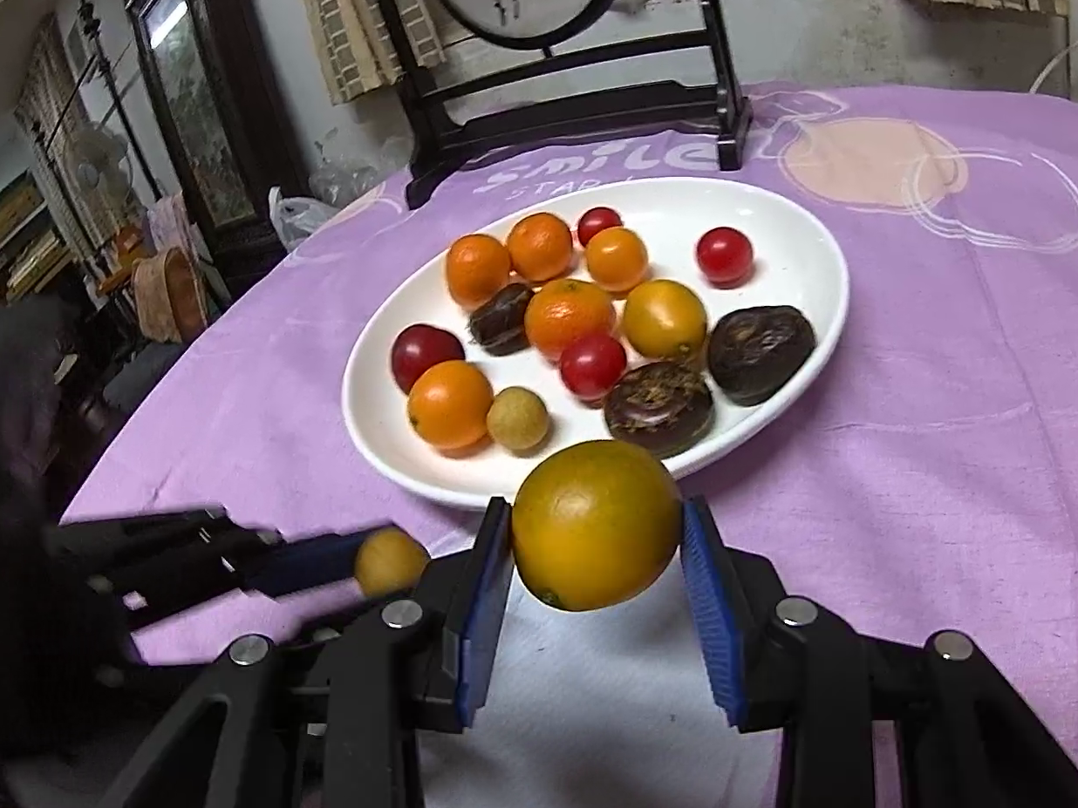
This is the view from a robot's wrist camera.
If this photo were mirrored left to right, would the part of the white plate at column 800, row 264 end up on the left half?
Yes
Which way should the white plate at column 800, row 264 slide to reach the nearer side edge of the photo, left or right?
Right
